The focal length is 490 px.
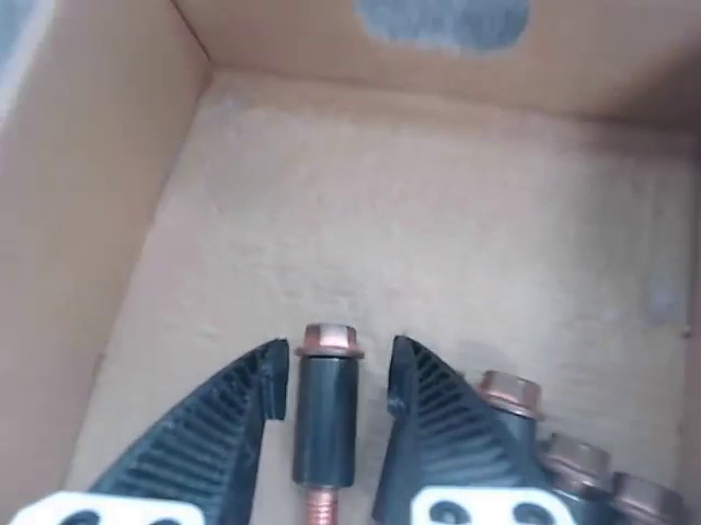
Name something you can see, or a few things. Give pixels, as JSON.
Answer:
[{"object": "sleeved bolt", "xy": [326, 410]}]

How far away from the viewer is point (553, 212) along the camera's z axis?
0.17 meters

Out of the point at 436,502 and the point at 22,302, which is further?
the point at 22,302

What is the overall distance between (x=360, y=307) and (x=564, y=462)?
0.07 meters

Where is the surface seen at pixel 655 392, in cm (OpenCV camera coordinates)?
(8.7, 3.8, 14.5)

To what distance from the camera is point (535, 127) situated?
175 mm

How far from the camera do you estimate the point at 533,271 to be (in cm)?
16.1

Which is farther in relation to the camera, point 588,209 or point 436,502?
point 588,209

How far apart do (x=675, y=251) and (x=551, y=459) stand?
76 millimetres

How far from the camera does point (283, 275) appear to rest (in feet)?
0.58

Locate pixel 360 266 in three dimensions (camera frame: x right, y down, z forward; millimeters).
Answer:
(1, 1, 172)

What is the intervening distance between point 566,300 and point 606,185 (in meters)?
0.04

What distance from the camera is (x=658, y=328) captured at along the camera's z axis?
0.15m

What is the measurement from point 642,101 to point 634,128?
0.01 m

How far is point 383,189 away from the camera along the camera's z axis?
17.8 cm

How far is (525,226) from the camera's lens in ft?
0.54

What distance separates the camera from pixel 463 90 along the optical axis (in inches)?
6.97
